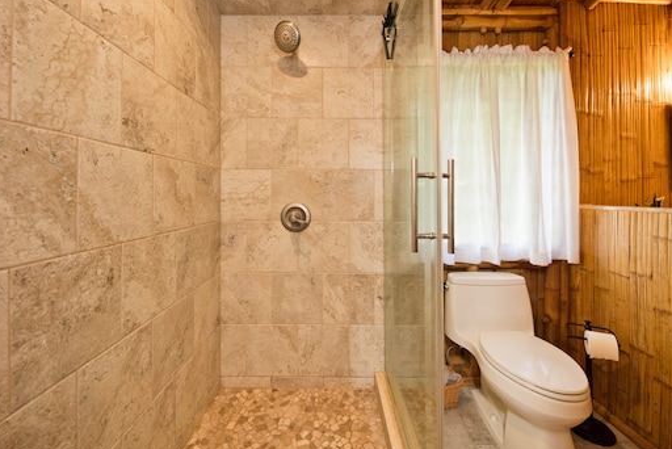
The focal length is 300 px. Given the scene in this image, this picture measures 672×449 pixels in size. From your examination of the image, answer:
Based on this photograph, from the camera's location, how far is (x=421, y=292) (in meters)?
1.10

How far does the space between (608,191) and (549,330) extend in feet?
3.25

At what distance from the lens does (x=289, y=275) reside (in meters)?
1.66

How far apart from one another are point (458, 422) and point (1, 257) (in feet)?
6.84

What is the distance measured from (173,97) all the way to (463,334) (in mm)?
1918

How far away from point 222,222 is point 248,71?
84 cm

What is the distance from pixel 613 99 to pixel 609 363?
1.64m

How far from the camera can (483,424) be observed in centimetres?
176

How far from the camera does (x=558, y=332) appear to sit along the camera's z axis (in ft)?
6.80

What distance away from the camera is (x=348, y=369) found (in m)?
1.70

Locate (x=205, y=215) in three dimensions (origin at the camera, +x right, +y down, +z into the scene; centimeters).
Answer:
(-64, -4, 142)

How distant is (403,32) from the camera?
129 cm

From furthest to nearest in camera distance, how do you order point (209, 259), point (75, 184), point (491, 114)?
point (491, 114)
point (209, 259)
point (75, 184)

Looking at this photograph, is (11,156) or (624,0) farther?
(624,0)

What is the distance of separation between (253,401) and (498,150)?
2.01 meters

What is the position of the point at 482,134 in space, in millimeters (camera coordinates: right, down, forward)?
(917, -576, 1932)

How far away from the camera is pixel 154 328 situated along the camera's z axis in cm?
100

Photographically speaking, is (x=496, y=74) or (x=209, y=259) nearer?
(x=209, y=259)

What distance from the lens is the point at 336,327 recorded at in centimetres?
168

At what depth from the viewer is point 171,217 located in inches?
43.4

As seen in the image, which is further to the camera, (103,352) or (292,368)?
(292,368)

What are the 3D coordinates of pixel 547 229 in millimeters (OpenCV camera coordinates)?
(1310, 21, 1952)

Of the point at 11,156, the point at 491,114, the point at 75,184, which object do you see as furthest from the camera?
the point at 491,114
